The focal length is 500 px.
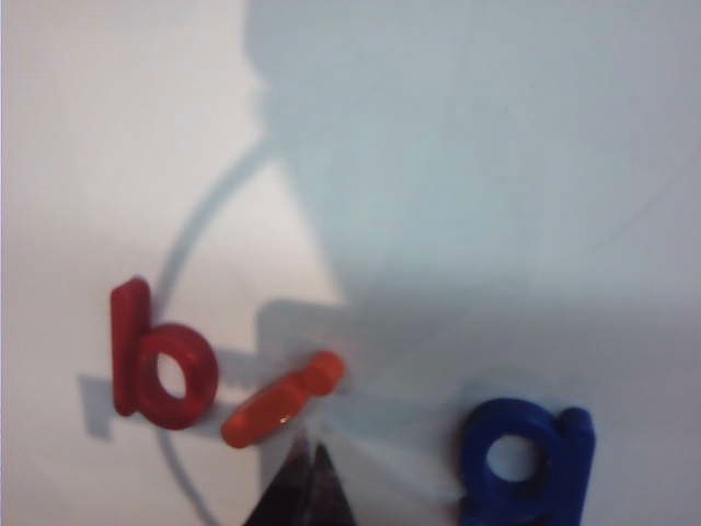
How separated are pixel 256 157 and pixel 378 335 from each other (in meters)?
0.041

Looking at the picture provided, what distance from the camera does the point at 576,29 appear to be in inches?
2.88

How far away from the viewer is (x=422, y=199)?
8.7cm

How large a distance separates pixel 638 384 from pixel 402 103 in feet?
0.205

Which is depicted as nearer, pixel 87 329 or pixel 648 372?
pixel 648 372

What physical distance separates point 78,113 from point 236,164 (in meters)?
0.035

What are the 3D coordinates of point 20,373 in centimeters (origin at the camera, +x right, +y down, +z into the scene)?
(-8.6, 2.8, 12.7)

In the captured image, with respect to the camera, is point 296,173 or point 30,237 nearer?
point 296,173

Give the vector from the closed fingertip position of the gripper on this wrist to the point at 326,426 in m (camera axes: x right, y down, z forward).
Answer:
(0.003, -0.002, 0.011)

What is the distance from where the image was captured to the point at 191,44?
8.9cm

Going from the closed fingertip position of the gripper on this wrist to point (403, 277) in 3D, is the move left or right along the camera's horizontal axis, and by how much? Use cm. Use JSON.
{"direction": "right", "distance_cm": 1.8}

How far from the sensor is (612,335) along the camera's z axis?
0.279 feet

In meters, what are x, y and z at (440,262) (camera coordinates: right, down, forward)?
(0.015, 0.000, 0.089)

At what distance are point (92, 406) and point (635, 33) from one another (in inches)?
5.34

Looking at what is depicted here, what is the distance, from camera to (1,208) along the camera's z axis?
0.368ft

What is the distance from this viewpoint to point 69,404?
12.6 cm

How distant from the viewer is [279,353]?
0.104 m

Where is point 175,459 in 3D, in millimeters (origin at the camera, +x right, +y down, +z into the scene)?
(-44, 48, 121)

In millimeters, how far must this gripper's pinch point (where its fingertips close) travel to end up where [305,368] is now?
16

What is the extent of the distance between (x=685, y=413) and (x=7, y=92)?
14.3 cm

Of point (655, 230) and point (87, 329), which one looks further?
point (87, 329)

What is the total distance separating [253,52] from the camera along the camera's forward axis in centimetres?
8.7

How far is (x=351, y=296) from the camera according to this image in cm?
9.6

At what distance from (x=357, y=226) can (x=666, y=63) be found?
0.174 ft

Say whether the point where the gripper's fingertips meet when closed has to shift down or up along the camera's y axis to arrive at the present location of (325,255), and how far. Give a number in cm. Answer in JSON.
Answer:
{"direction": "up", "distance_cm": 3.8}
